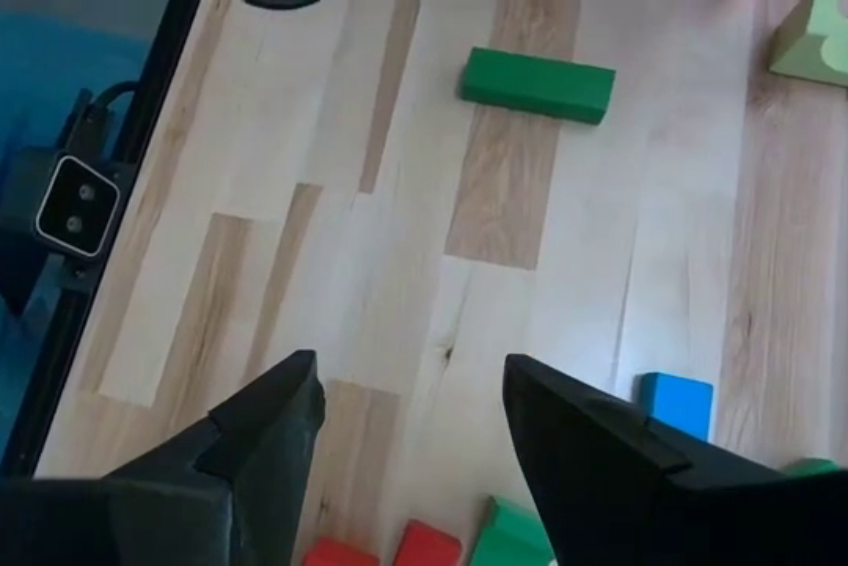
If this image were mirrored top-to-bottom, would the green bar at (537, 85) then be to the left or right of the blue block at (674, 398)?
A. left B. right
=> A
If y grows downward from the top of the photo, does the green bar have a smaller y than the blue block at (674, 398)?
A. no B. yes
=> B
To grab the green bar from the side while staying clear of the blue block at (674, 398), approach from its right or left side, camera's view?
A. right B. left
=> B
